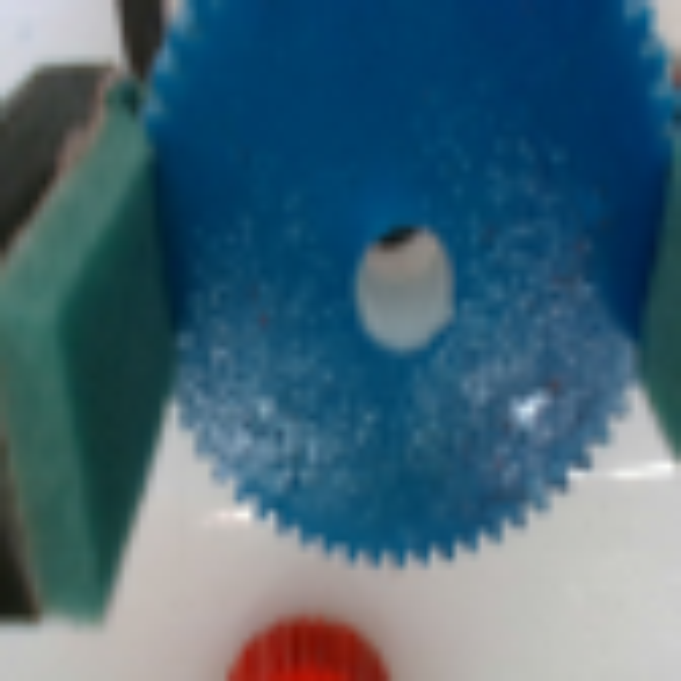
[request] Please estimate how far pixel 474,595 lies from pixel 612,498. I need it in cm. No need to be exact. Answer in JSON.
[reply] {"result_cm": 9}
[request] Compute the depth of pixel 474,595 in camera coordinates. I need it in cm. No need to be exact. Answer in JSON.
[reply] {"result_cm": 32}
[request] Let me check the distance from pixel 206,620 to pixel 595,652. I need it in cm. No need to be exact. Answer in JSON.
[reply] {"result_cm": 24}
